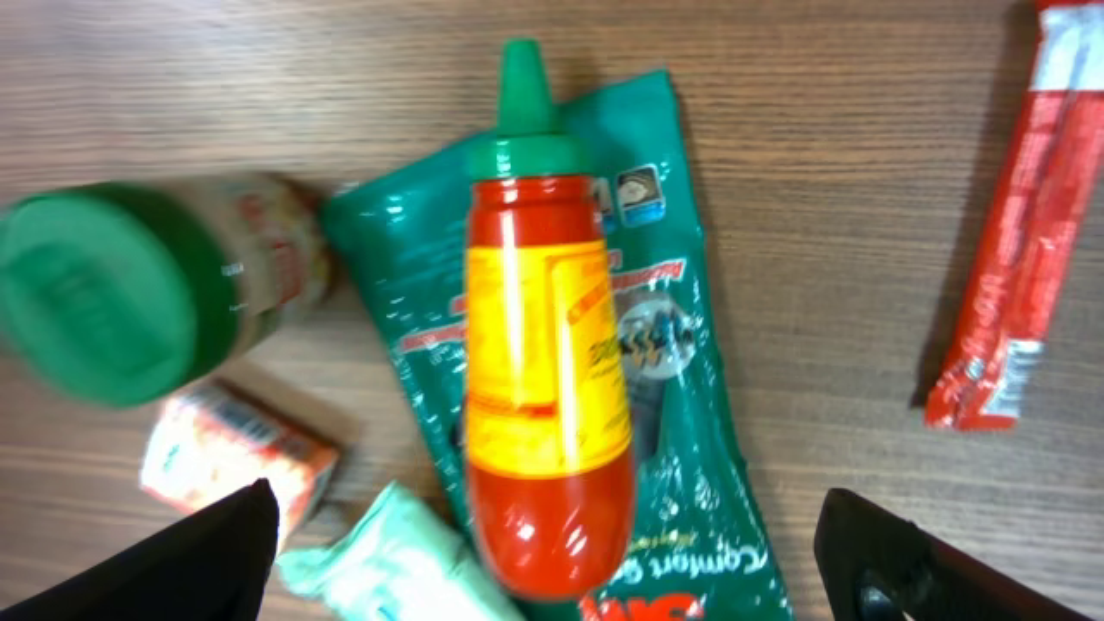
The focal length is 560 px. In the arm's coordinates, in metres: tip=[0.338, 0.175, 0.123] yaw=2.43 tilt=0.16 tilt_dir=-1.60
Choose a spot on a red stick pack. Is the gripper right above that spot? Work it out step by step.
Red stick pack: pixel (1041, 200)
Where the gripper would land: (574, 345)
Offset right in the image ≈ 0.152 m
Offset up in the image ≈ 0.041 m
Image right, in the arm's axes = (cos(yaw), sin(yaw)) = (cos(2.43), sin(2.43)) = (-0.757, 0.653)
Image up, in the arm's axes = (-sin(yaw), cos(yaw)) = (-0.653, -0.757)
Move = offset right · image right + offset up · image up = 0.152 · (-0.757, 0.653) + 0.041 · (-0.653, -0.757) = (-0.142, 0.068) m
Target = tip + move = (0.338, 0.175) + (-0.142, 0.068) = (0.196, 0.243) m
Distance to move = √((-0.142)² + 0.068²) = 0.157 m
Lined up (within 0.02 m)? 0.157 ≥ 0.02, so no
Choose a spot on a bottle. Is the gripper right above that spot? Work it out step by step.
Bottle: pixel (545, 425)
Where the gripper would land: (574, 345)
Offset right in the image ≈ -0.008 m
Offset up in the image ≈ -0.024 m
Image right, in the arm's axes = (cos(yaw), sin(yaw)) = (cos(2.43), sin(2.43)) = (-0.757, 0.653)
Image up, in the arm's axes = (-sin(yaw), cos(yaw)) = (-0.653, -0.757)
Move = offset right · image right + offset up · image up = -0.008 · (-0.757, 0.653) + (-0.024) · (-0.653, -0.757) = (0.022, 0.013) m
Target = tip + move = (0.338, 0.175) + (0.022, 0.013) = (0.360, 0.188) m
Distance to move = √(0.022² + 0.013²) = 0.026 m
Lined up (within 0.02 m)? 0.026 ≥ 0.02, so no
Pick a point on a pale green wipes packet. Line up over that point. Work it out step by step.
Pale green wipes packet: pixel (401, 571)
Where the gripper would land: (574, 345)
Offset right in the image ≈ -0.075 m
Offset up in the image ≈ -0.119 m
Image right, in the arm's axes = (cos(yaw), sin(yaw)) = (cos(2.43), sin(2.43)) = (-0.757, 0.653)
Image up, in the arm's axes = (-sin(yaw), cos(yaw)) = (-0.653, -0.757)
Move = offset right · image right + offset up · image up = -0.075 · (-0.757, 0.653) + (-0.119) · (-0.653, -0.757) = (0.134, 0.041) m
Target = tip + move = (0.338, 0.175) + (0.134, 0.041) = (0.472, 0.216) m
Distance to move = √(0.134² + 0.041²) = 0.140 m
Lined up before the move (within 0.02 m)? 0.140 ≥ 0.02, so no
